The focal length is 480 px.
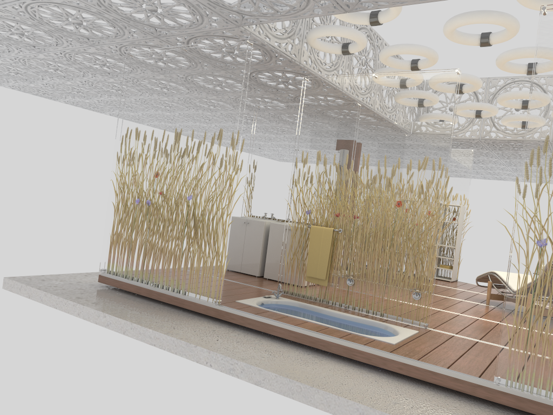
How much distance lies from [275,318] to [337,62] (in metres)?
3.93

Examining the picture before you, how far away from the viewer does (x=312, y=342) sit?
160 inches

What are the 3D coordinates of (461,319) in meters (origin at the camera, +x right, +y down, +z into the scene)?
(2.12, 1.28, 5.49)

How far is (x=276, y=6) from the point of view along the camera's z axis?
461 centimetres

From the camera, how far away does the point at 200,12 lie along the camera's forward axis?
4.63 meters

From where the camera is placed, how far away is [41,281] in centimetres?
554

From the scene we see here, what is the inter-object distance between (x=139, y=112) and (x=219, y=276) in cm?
216

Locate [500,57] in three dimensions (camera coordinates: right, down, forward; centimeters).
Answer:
(258, -173, 550)

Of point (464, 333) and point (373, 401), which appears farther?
point (464, 333)

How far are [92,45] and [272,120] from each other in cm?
276

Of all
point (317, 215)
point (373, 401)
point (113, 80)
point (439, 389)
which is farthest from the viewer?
point (113, 80)

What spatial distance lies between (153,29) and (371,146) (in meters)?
2.73

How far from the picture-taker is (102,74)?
7.75 meters

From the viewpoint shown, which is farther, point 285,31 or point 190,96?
point 285,31

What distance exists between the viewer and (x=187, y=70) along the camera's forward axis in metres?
5.06

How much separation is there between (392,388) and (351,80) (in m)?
3.35

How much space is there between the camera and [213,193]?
15.6 ft

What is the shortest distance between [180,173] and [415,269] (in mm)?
2609

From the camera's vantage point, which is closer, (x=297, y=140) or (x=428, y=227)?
(x=428, y=227)

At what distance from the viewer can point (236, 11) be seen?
4479 mm

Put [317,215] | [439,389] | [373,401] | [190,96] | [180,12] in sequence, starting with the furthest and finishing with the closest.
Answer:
[317,215] > [190,96] > [180,12] > [439,389] > [373,401]

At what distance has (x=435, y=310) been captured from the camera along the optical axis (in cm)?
588

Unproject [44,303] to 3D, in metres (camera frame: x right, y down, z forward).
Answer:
(-2.44, 1.01, 5.04)
